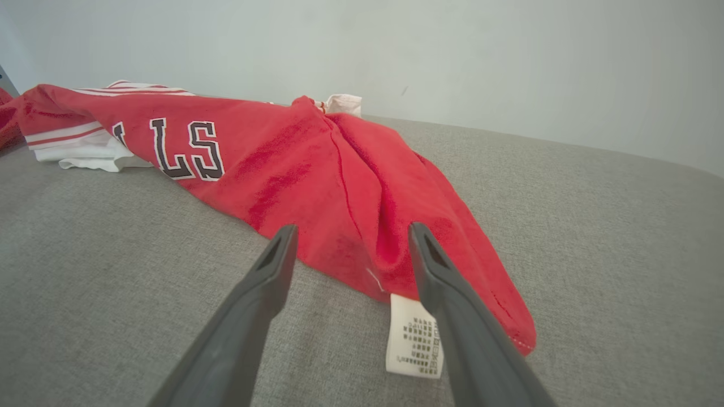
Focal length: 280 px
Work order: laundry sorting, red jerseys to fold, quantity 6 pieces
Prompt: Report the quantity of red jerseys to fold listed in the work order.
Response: The work order lists 6 pieces to fold.

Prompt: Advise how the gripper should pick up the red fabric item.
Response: Pinch a raised fold of the fabric between the fingers and lift it slowly so it doesn't slip or snag.

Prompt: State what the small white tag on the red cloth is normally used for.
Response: Giving care or product information

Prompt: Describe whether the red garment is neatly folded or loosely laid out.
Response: The red garment is loosely laid out and rumpled, not neatly folded.

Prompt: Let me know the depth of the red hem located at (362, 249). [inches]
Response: Roughly 6.1 inches.

